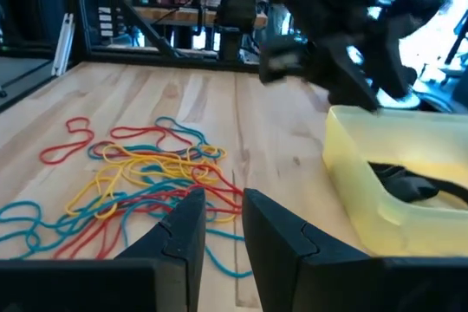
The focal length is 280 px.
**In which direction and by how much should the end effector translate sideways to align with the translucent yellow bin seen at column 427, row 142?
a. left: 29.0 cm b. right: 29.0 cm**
b.

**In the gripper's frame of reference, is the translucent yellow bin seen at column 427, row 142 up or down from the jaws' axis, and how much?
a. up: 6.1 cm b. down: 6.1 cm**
b.

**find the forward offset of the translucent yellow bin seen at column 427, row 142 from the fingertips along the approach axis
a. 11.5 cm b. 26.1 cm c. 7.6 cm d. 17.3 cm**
b.

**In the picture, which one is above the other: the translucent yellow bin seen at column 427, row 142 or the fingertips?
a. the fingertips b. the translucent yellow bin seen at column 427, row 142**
b.

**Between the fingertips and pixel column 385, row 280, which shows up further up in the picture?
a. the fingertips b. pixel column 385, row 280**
a.

